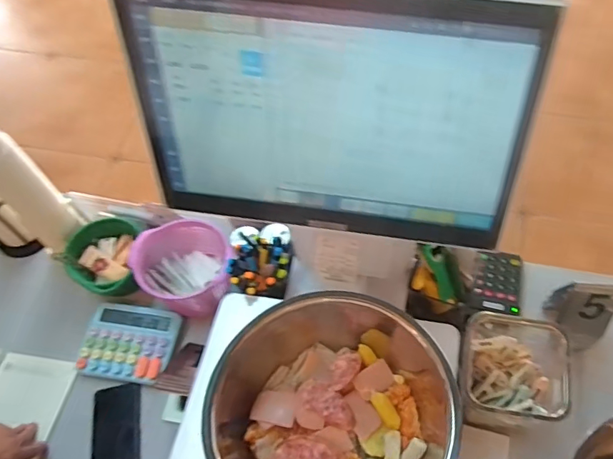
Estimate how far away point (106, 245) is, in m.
0.872
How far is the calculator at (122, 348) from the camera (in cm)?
87.8
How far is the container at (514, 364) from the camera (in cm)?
79.3
